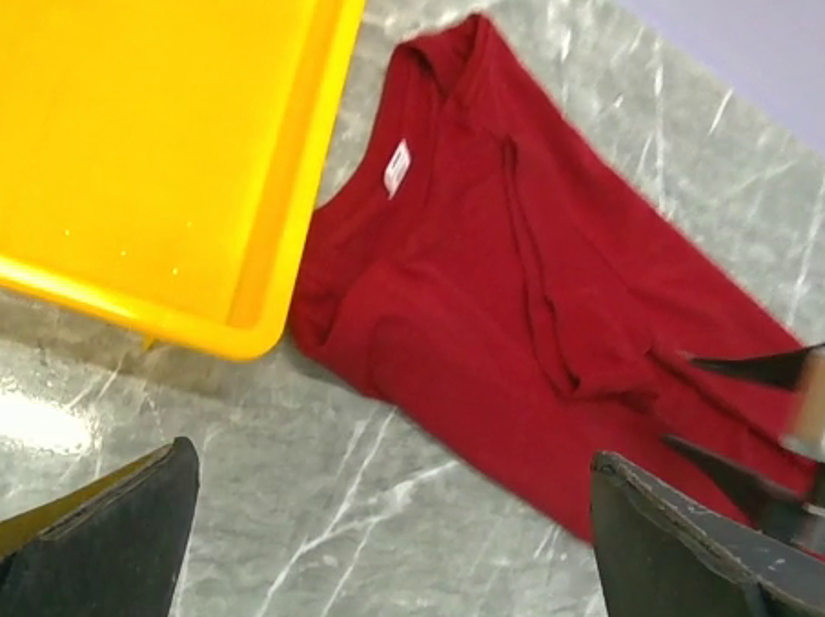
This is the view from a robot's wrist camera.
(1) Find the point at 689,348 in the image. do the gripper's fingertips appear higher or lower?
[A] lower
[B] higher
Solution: [A]
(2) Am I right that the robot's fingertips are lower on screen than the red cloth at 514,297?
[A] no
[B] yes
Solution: [B]
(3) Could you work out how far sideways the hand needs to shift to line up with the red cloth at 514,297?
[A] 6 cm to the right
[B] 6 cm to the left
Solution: [A]
